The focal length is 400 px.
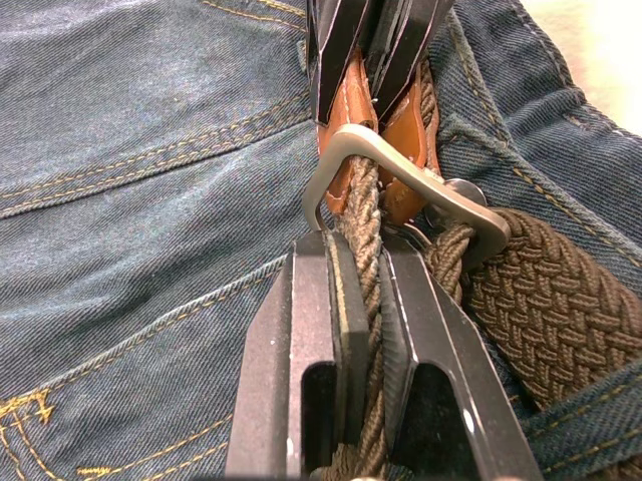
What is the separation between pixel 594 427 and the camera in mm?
69

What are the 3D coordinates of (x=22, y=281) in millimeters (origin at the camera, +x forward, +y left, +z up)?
(122, 94, -14)

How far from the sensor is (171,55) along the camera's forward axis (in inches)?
6.19

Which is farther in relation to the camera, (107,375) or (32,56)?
(32,56)

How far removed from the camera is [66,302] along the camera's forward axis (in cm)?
11.6

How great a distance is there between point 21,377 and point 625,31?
0.205 meters

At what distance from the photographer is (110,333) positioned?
0.111 metres

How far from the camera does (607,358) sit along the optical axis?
0.072 metres

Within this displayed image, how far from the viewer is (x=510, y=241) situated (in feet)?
0.285

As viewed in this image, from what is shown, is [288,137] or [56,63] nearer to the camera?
[288,137]

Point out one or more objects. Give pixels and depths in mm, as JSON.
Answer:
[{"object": "silver buckle", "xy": [401, 165], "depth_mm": 78}, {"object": "braided belt", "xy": [546, 301], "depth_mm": 79}]

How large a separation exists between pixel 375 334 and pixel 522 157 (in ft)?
0.234

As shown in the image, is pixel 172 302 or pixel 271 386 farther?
pixel 172 302

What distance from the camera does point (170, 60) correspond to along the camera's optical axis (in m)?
0.156

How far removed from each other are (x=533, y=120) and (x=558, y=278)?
0.171 feet

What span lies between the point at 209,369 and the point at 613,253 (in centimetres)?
10.0

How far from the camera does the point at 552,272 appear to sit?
8.0 centimetres

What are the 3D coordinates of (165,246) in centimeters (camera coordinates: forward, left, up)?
(11.3, 4.4, -0.2)
